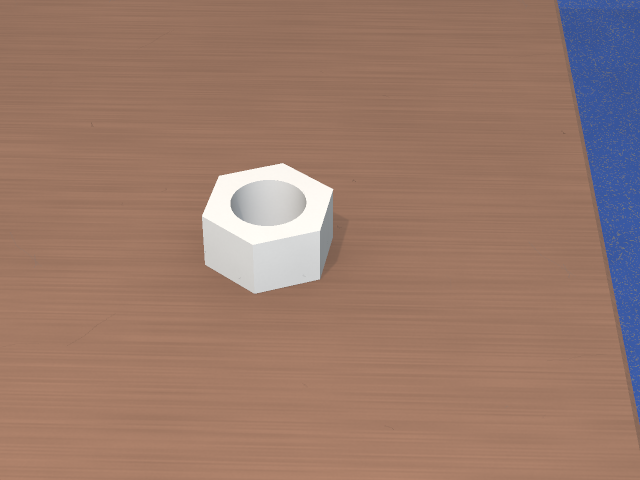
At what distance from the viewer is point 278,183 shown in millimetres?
485

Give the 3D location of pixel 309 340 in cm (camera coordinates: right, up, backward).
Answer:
(-0.3, -3.1, -45.4)

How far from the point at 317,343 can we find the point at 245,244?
0.039 metres

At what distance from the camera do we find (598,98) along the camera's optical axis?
2001 millimetres

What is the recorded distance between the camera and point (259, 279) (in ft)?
1.533

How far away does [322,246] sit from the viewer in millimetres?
472

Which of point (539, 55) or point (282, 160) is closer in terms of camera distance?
point (282, 160)

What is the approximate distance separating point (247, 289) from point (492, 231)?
87mm

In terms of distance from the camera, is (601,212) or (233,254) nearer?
(233,254)

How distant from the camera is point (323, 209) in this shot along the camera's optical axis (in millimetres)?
472

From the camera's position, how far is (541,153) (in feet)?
1.744

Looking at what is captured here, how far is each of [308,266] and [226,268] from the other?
1.05 inches

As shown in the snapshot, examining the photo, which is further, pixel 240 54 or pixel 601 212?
pixel 601 212

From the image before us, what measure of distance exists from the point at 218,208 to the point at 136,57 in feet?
0.436

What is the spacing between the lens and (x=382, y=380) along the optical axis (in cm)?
44.0

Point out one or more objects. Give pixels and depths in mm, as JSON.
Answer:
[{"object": "nut", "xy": [268, 246], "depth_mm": 460}]

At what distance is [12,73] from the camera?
1.881 feet

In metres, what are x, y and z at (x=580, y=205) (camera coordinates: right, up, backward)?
(0.090, 0.012, -0.507)
